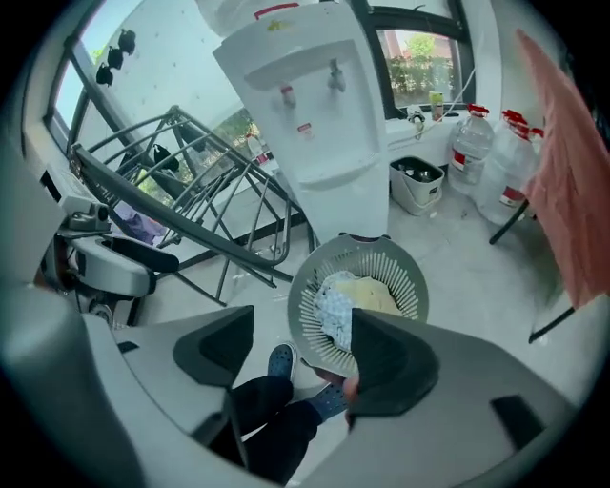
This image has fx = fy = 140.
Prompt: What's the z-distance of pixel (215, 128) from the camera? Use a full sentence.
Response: Pixel (215, 128) sits 70.9 cm from the camera.

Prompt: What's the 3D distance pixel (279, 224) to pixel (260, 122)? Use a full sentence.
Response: Going straight from pixel (279, 224) to pixel (260, 122) covers 67.3 cm.

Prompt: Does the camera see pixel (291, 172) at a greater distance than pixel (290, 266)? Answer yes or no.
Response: no

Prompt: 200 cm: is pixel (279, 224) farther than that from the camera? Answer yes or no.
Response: no

